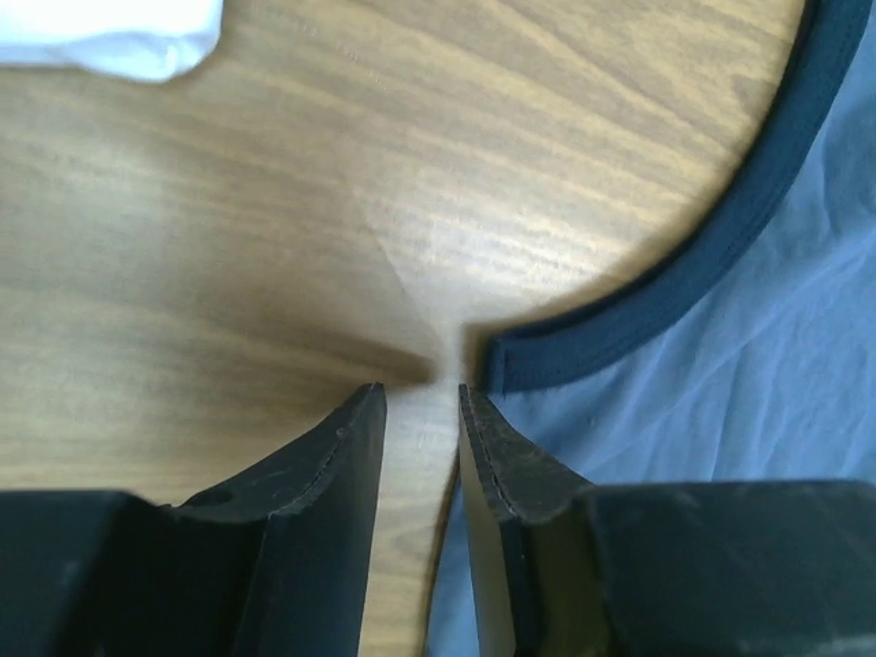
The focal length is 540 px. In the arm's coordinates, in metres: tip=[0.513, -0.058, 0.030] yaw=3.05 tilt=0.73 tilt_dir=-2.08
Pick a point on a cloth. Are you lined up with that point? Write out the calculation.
Cloth: at (138, 40)
Going straight down, the gripper lands at: (411, 385)
Gap right in the image ≈ -0.058 m
Gap up in the image ≈ 0.080 m
Image right, in the arm's axes = (cos(yaw), sin(yaw)) = (cos(3.05), sin(3.05)) = (-0.996, 0.091)
Image up, in the arm's axes = (-sin(yaw), cos(yaw)) = (-0.091, -0.996)
Move = gap right · image right + gap up · image up = -0.058 · (-0.996, 0.091) + 0.080 · (-0.091, -0.996) = (0.050, -0.085) m
New position = tip + move = (0.513, -0.058) + (0.050, -0.085) = (0.563, -0.143) m
Distance to move = √(0.050² + (-0.085)²) = 0.099 m
Lined up (within 0.02 m)? 0.099 ≥ 0.02, so no
